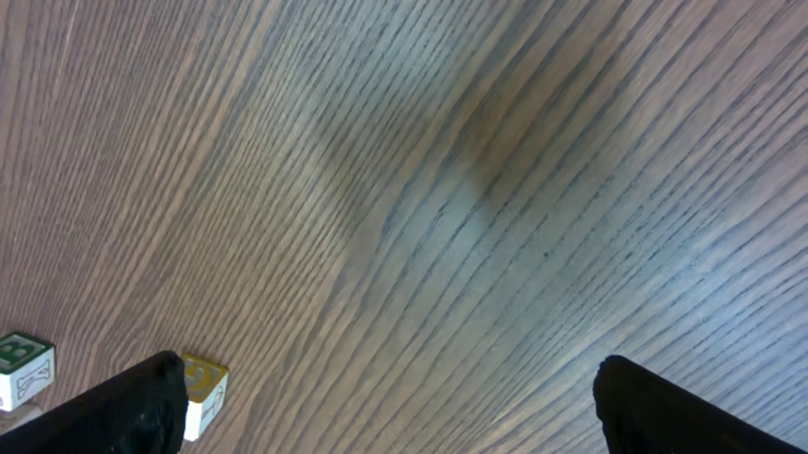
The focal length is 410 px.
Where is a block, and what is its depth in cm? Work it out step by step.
Pixel: (27, 352)
Edges: (27, 336), (27, 399)
Span in pixels = 399 - 336 = 63 px
Physical span ≈ 4.0 cm
Depth = focal length · physical span / span in pixels = 410 · 4.0 / 63 = 26.0 cm
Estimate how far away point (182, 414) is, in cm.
8.7
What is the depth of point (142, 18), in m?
0.186
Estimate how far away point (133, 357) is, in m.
0.261
